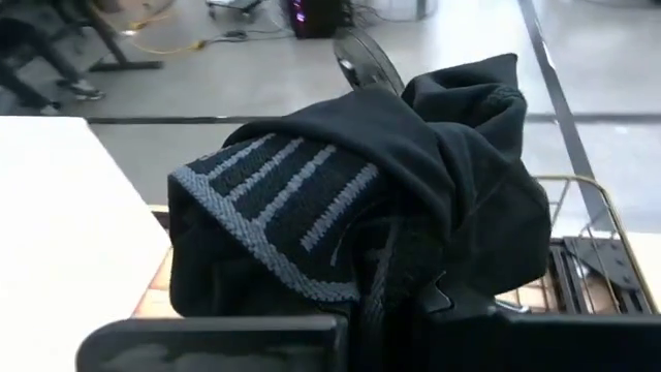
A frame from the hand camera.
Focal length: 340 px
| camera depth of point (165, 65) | 9.2 feet |
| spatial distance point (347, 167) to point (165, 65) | 10.6 feet |
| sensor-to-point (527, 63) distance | 6.8 feet |
